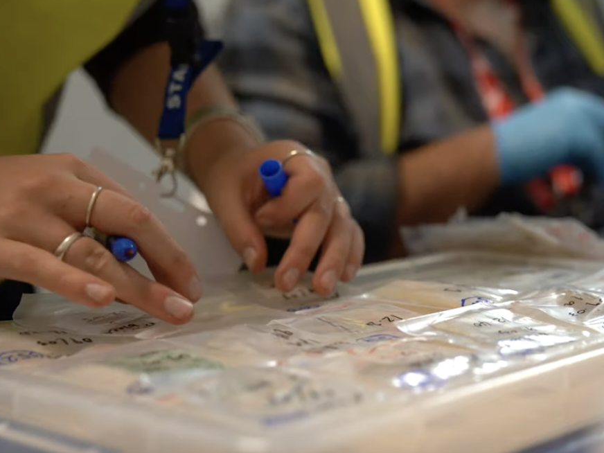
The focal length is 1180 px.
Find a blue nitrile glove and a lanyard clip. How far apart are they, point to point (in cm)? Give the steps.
Blue nitrile glove: at (562, 138), depth: about 117.6 cm
Lanyard clip: at (169, 162), depth: about 81.8 cm
Difference in the image plane: about 34.8 cm
Depth difference = 117.6 - 81.8 = 35.8 cm
Total distance = sqrt(difference in the image plane^2 + depth difference^2) = sqrt(34.8^2 + 35.8^2) = 49.9 cm
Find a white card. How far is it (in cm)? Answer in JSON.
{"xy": [176, 219], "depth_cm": 80.1}
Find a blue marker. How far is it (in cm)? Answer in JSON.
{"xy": [117, 245], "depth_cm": 63.8}
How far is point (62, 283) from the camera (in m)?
0.610
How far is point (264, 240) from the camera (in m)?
0.767
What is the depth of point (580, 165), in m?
1.205
